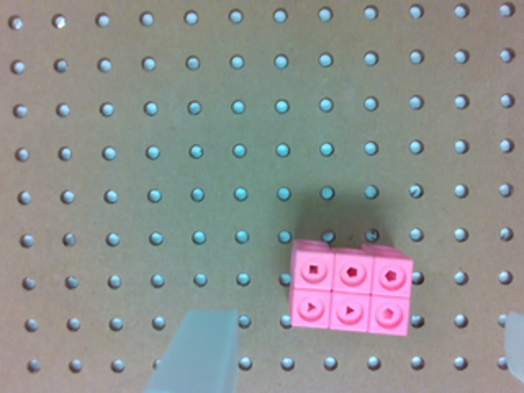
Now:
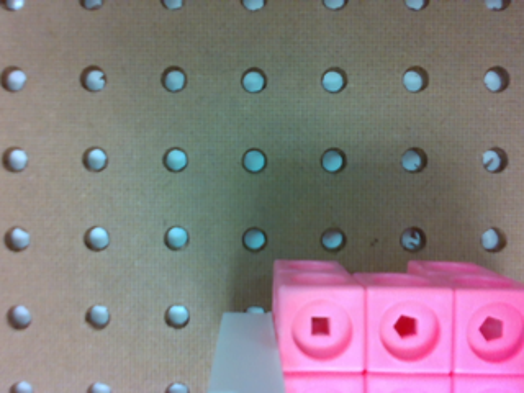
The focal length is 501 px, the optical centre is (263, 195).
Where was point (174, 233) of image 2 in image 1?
[240, 234]
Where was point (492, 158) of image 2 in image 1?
[416, 189]
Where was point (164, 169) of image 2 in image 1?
[234, 199]
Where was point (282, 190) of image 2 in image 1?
[299, 210]
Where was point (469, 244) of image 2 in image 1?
[403, 237]
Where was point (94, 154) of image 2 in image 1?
[196, 191]
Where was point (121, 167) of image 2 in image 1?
[212, 199]
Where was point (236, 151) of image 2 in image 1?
[274, 189]
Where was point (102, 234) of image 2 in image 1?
[201, 235]
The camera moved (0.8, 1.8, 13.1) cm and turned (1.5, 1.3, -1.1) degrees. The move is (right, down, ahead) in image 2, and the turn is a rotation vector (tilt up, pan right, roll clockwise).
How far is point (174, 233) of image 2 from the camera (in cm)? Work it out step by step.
Same point in image 1: (240, 234)
Lens distortion: small
Corrected for the turn = (240, 234) rotated by (-1.5, -1.3, 1.1) degrees = (228, 247)
Parallax in x = 228 - 174 = 54 px
Pixels from centre = 228 - 263 = -35 px
Depth = (focal length * move right - pixels from centre * move ahead) / parallax = (501 * 0.8 - (-35) * 13.1) / 54 = (400.8 - (-458.5)) / 54 = 859.3 / 54 = 15.9 cm
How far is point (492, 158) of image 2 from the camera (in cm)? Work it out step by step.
Same point in image 1: (416, 189)
Lens distortion: small
Corrected for the turn = (416, 189) rotated by (-1.5, -1.3, 1.1) degrees = (404, 205)
Parallax in x = 404 - 492 = -88 px
Pixels from centre = 404 - 263 = 141 px
Depth = (focal length * move right - pixels from centre * move ahead) / parallax = (501 * 0.8 - 141 * 13.1) / (-88) = (400.8 - 1847.1) / (-88) = -1446.3 / (-88) = 16.4 cm
